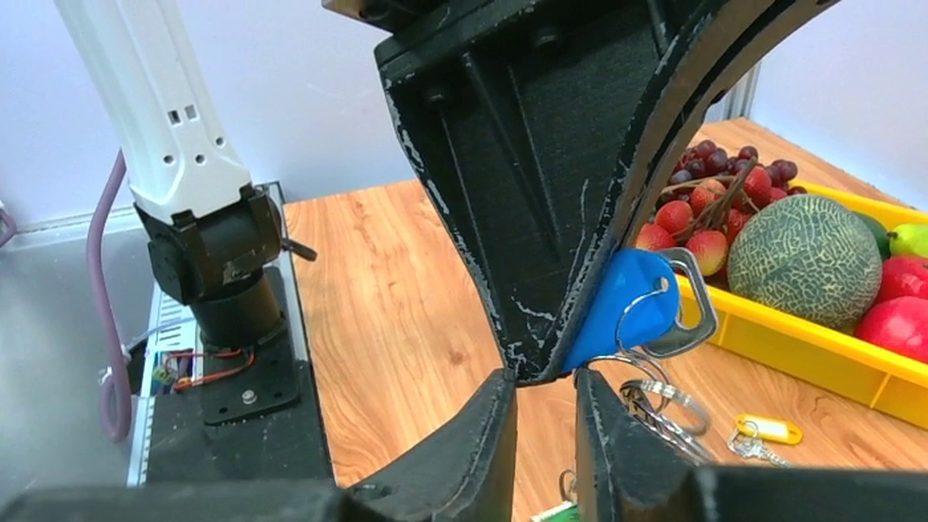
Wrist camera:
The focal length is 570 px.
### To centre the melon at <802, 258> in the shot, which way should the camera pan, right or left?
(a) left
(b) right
b

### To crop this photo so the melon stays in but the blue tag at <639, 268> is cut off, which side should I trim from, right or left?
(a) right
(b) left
b

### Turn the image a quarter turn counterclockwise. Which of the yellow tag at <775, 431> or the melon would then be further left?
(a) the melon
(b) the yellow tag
a

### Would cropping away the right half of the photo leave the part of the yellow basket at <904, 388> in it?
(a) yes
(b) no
b

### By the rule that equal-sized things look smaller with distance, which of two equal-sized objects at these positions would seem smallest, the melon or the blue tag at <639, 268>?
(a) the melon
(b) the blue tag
a

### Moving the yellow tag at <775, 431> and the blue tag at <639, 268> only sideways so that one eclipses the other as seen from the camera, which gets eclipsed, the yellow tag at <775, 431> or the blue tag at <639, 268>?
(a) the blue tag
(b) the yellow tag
b

